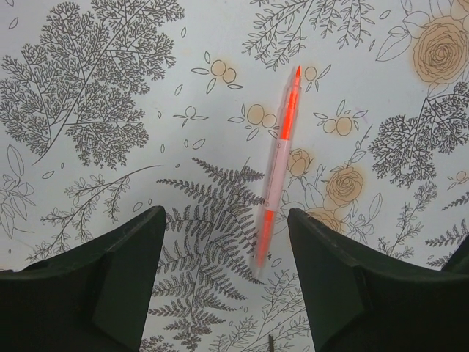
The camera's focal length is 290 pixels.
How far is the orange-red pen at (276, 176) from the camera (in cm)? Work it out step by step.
True span: about 13.9 cm
Endpoints: (259, 270), (297, 67)
Span in pixels = sqrt((297 - 259)^2 + (270 - 67)^2) = 207 px
Depth = focal length * true span / span in pixels = 290 * 13.9 / 207 = 19.5 cm
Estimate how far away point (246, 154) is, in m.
0.192
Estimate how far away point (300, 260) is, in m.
0.126
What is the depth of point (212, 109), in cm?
18.2
